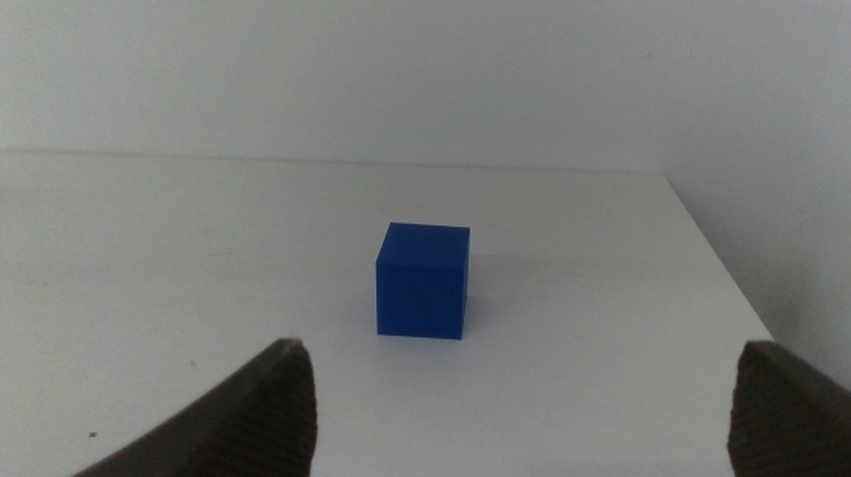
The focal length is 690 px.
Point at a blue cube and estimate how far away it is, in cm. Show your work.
Location: (421, 263)
Edge pixels: (418, 336), (424, 226)
Apparent size = sqrt((424 - 418)^2 + (336 - 226)^2) = 110 px
True size ≈ 6.7 cm
Depth = focal length * true size / apparent size = 690 * 6.7 / 110 = 42.0 cm
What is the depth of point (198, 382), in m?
0.366
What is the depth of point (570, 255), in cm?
52.2
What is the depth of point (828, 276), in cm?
63.1
